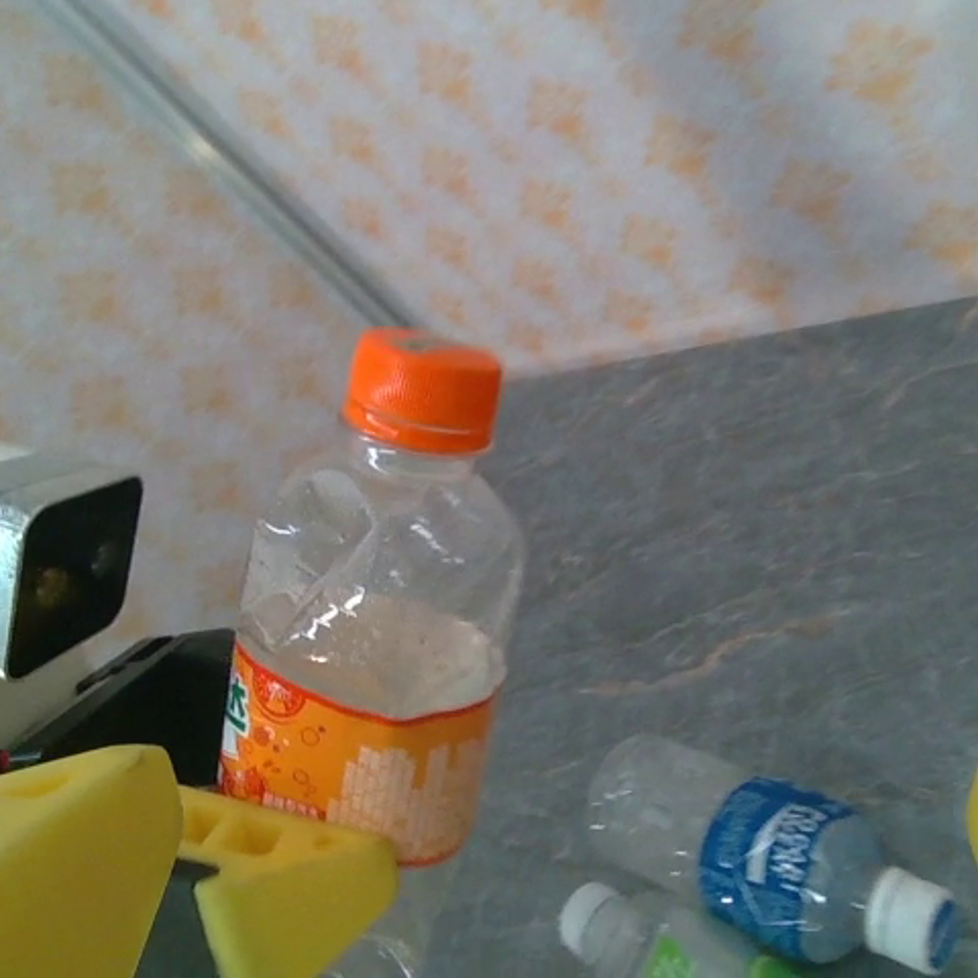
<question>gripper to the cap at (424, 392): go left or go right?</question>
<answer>left</answer>
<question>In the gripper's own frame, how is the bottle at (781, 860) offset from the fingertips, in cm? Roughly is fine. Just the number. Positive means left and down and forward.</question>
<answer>[-8, 20, 15]</answer>
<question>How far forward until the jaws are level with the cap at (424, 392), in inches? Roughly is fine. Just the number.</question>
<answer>3</answer>
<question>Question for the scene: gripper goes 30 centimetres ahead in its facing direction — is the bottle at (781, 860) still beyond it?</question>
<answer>nope</answer>
